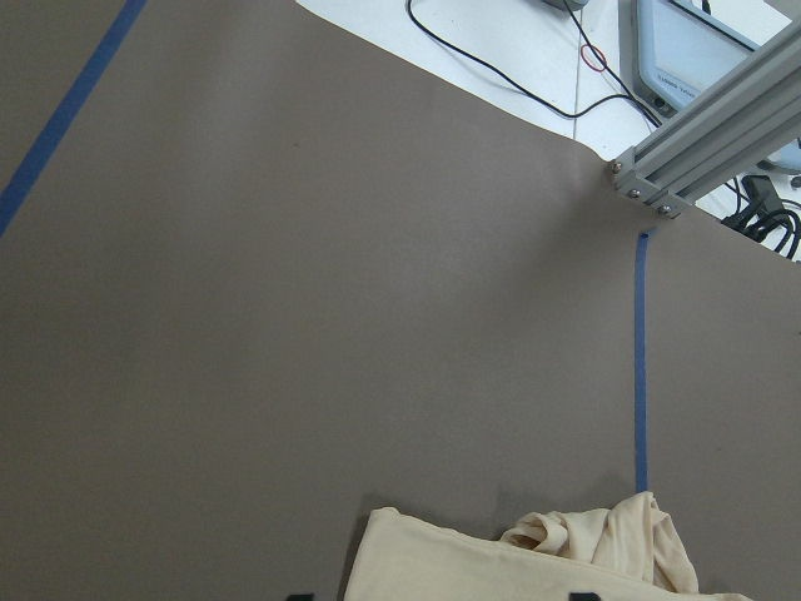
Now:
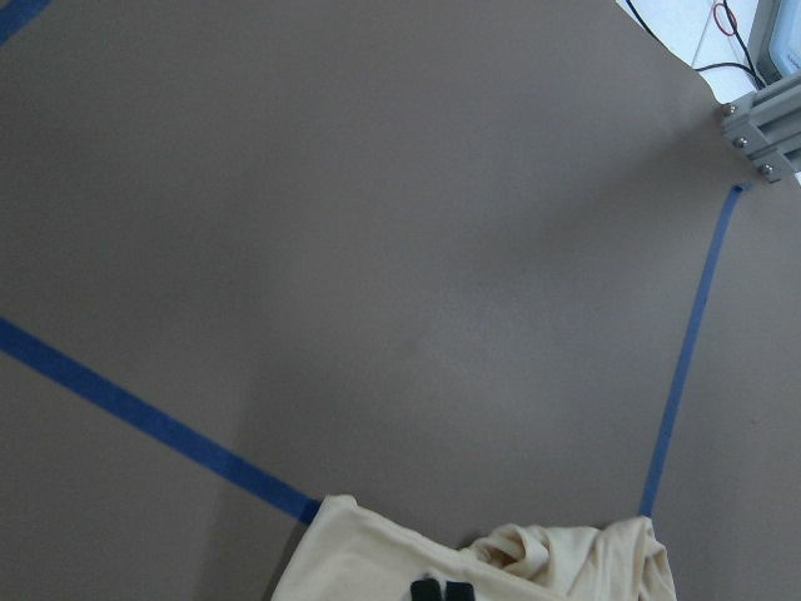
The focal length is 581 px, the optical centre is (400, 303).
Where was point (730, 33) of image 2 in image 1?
[601, 69]
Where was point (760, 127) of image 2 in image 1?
[647, 178]
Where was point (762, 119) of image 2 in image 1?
[647, 171]
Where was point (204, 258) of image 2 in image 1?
[168, 490]
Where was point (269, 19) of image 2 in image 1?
[173, 235]
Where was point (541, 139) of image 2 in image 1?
[453, 255]
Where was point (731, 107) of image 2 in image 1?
[617, 164]
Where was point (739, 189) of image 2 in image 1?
[645, 235]
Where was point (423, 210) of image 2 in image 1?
[362, 365]
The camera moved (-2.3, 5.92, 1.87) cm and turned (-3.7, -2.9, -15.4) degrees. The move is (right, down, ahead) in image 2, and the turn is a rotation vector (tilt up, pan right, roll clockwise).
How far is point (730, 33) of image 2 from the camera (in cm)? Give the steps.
In image 1: (601, 69)
Lens distortion: small
With the camera's turn undone = (601, 69) rotated by (3.7, 2.9, 15.4) degrees = (703, 89)
Parallax in y = 89 − 33 = 56 px
Pixels from centre = 89 − 303 = -214 px
Depth = (focal length × move down − pixels from centre × move ahead) ÷ parallax = (581 × 5.92 − (-214) × 1.87) ÷ 56 = (3439.52 − (-400.18)) ÷ 56 = 3839.7 ÷ 56 = 68.6 cm
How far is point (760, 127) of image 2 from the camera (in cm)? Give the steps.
In image 1: (647, 178)
Lens distortion: small
With the camera's turn undone = (647, 178) rotated by (3.7, 2.9, 15.4) degrees = (716, 212)
Parallax in y = 212 − 127 = 85 px
Pixels from centre = 212 − 303 = -91 px
Depth = (focal length × move down − pixels from centre × move ahead) ÷ parallax = (581 × 5.92 − (-91) × 1.87) ÷ 85 = (3439.52 − (-170.17)) ÷ 85 = 3609.69 ÷ 85 = 42.5 cm
